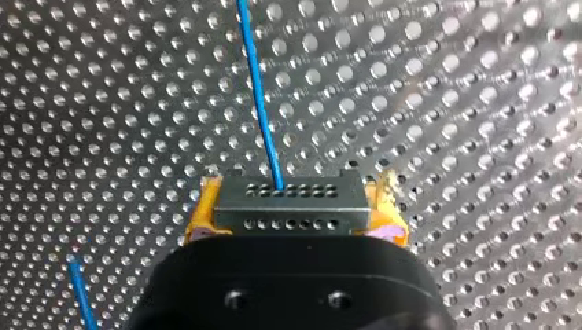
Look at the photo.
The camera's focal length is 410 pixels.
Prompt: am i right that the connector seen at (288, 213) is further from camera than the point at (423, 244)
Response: No.

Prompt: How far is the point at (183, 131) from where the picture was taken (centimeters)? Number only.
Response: 29.4

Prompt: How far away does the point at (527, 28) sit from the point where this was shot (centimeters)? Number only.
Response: 21.8

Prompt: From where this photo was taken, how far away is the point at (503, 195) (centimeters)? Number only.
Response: 25.1

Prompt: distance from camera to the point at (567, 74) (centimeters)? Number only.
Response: 22.0

